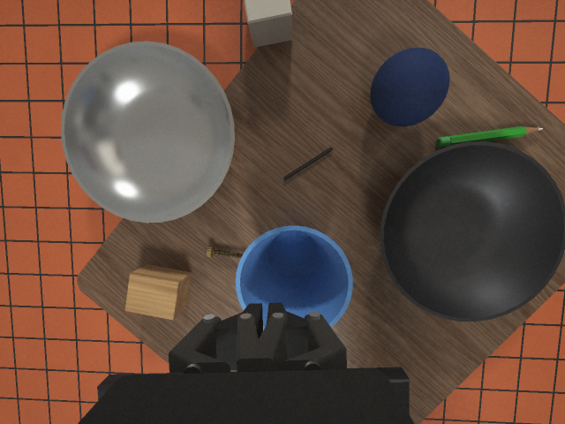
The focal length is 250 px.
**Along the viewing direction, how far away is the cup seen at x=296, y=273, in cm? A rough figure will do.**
24 cm

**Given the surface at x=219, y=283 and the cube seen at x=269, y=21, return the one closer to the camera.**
the cube seen at x=269, y=21

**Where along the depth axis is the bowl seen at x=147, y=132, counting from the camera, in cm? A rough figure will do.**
24 cm

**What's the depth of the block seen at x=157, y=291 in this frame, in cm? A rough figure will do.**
23 cm

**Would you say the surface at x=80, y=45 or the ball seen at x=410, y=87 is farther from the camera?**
the surface at x=80, y=45

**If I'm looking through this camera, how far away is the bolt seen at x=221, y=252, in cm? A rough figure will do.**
24 cm

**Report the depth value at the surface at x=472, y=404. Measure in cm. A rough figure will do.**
25 cm

